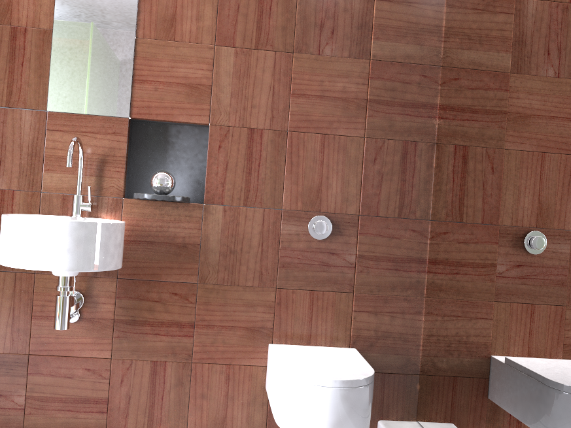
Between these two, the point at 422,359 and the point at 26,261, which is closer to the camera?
the point at 26,261

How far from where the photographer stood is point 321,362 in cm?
201

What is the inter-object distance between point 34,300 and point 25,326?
0.34ft

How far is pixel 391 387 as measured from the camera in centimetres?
239

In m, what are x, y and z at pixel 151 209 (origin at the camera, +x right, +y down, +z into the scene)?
(-0.53, -0.02, 2.28)

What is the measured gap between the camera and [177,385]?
2.30 meters

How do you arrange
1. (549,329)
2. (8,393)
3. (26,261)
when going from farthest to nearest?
(8,393), (26,261), (549,329)

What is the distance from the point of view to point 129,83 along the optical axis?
2263mm

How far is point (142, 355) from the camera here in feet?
7.51

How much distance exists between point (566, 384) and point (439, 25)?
1.53 meters

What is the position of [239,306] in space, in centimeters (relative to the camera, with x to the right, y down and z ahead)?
(-18, 37, 233)

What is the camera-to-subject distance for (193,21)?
2.29 meters

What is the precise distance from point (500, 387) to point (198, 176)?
138 centimetres

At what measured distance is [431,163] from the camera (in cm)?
240

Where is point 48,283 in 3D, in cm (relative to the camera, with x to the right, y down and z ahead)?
(-92, 27, 224)

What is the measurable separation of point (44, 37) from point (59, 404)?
4.71 feet

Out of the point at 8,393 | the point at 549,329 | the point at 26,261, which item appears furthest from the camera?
the point at 8,393

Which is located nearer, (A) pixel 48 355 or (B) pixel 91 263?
(B) pixel 91 263

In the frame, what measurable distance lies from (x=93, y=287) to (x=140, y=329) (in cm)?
25

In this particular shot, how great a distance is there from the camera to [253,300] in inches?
91.8

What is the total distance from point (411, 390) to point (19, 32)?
2.11 m

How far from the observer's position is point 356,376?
187 cm

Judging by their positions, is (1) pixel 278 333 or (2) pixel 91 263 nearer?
(2) pixel 91 263
